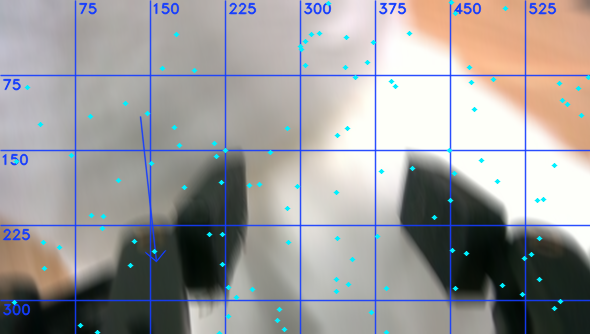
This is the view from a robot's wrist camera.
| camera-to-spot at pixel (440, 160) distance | 18 centimetres |
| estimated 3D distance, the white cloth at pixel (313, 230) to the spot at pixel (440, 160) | 10 centimetres |
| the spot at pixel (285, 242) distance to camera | 15 centimetres |
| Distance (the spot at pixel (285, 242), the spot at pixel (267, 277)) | 2 centimetres |
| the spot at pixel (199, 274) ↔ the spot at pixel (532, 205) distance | 18 centimetres |
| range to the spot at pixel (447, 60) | 25 centimetres |
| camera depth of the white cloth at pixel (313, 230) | 15 centimetres |
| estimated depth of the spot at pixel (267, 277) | 14 centimetres |
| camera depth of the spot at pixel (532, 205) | 17 centimetres |
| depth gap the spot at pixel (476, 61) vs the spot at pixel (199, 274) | 18 centimetres |
